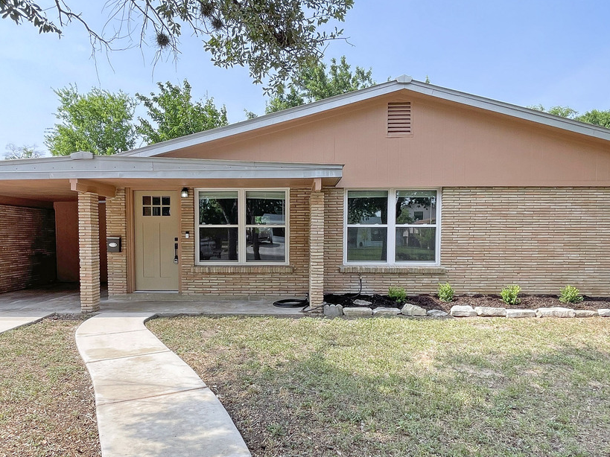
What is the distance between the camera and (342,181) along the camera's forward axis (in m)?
9.36

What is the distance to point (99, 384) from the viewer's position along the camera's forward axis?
4210 millimetres

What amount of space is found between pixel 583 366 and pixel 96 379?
572cm

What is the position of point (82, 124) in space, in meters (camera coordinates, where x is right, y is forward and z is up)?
(-14.26, 26.64, 6.52)

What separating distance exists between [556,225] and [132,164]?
8.91 m

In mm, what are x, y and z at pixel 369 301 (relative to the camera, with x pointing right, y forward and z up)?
(1278, 8540, -1512)

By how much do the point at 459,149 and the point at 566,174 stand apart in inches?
93.8

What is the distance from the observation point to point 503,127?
955 cm

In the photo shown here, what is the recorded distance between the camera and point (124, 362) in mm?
4934

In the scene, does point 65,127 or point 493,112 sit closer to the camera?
point 493,112

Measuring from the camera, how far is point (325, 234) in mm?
9538

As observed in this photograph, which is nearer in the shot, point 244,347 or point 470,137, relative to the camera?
point 244,347

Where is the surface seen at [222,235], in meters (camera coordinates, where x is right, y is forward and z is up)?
(-1.97, 9.77, -0.20)

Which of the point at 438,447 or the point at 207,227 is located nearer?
the point at 438,447

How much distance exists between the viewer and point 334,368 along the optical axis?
493 centimetres

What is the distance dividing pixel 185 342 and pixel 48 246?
930 centimetres

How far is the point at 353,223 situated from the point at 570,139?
4969 mm

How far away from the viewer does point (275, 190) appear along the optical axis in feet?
31.8

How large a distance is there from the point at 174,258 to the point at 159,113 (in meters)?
17.2

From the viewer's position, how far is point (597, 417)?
375cm

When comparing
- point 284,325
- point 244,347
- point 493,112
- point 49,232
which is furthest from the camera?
point 49,232

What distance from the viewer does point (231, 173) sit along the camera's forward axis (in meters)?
7.45

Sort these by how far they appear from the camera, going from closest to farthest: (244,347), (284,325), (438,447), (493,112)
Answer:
(438,447), (244,347), (284,325), (493,112)
